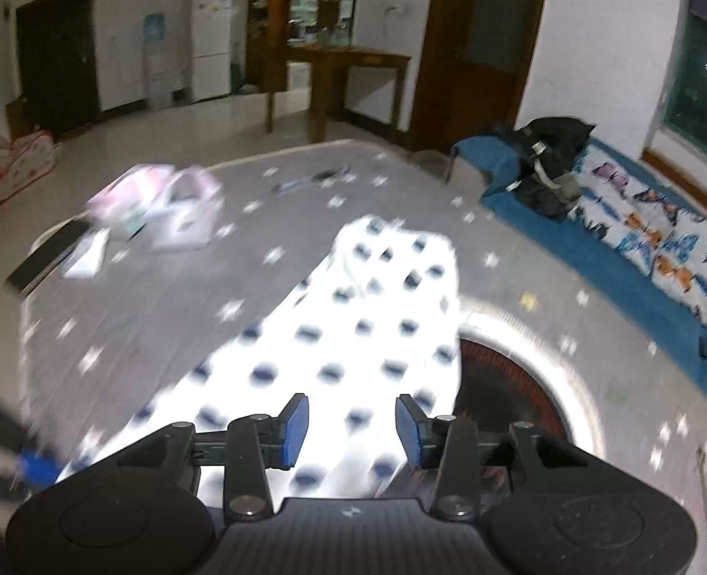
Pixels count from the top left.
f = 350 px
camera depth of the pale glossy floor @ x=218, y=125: 2.92 metres
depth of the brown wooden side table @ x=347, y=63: 2.06 metres
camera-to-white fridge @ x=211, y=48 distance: 3.30 metres
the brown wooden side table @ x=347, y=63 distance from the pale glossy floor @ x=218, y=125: 1.49 metres
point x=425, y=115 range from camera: 2.43 metres
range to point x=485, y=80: 1.98 metres
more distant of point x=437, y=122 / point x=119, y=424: point x=437, y=122
